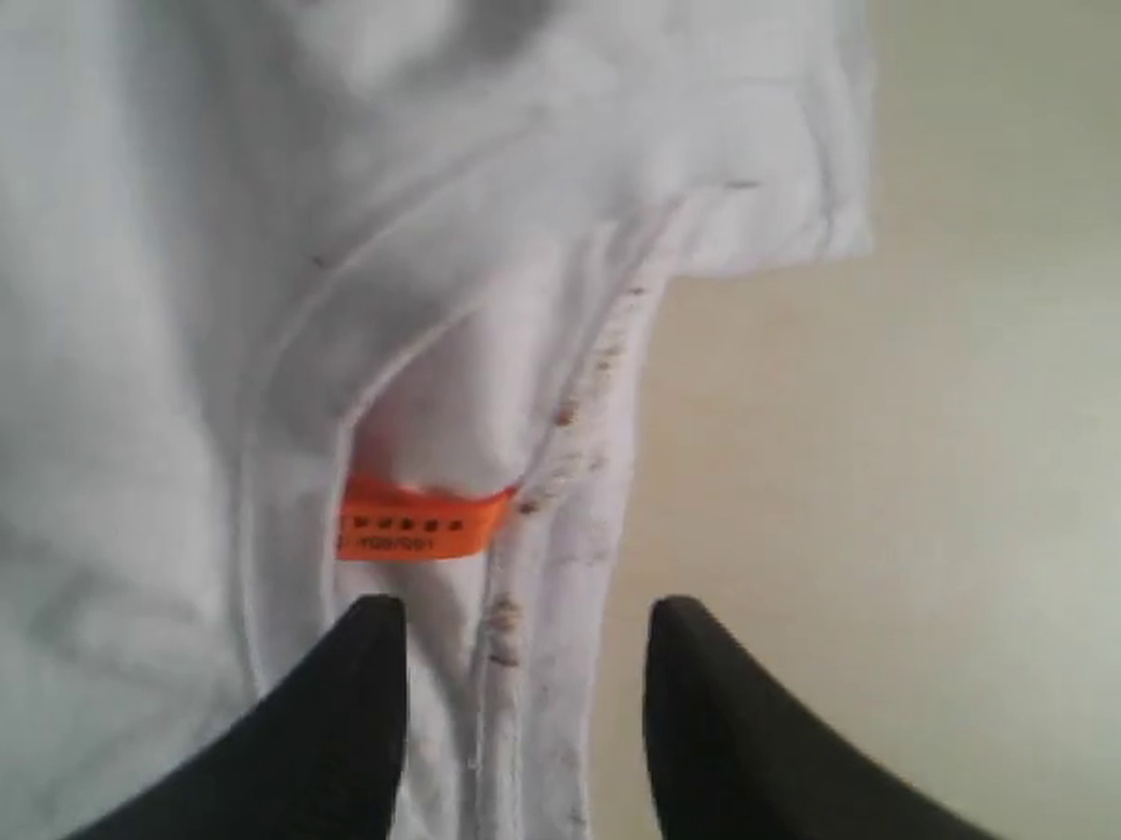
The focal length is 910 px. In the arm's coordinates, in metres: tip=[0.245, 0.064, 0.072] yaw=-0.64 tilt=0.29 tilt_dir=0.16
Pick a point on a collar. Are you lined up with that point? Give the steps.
Collar: pixel (576, 416)
Going straight down, the gripper lands at: (443, 507)
Offset right in the picture: about 0.030 m
Offset up in the picture: about 0.018 m
Picture right, in the arm's axes = (cos(yaw), sin(yaw)) = (cos(-0.64), sin(-0.64)) = (0.802, -0.597)
Picture up, in the arm's axes = (-sin(yaw), cos(yaw)) = (0.597, 0.802)
Move = offset right * picture right + offset up * picture up = 0.030 * (0.802, -0.597) + 0.018 * (0.597, 0.802) = (0.035, -0.003) m
Goal = tip + move = (0.245, 0.064) + (0.035, -0.003) = (0.280, 0.061) m
Distance to move = sqrt(0.035^2 + (-0.003)^2) = 0.035 m
Lined up (within 0.02 m)? 0.035 >= 0.02, so no
